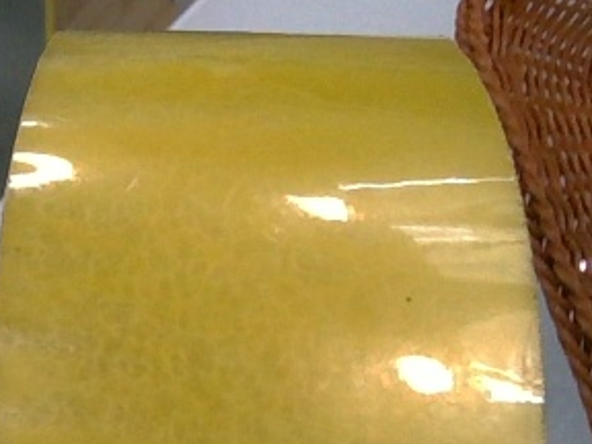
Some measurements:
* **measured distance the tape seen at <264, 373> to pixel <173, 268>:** 12 millimetres
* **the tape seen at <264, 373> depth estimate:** 68 millimetres
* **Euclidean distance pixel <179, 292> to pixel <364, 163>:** 22 millimetres
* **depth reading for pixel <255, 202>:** 74 millimetres
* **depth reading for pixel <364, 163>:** 78 millimetres
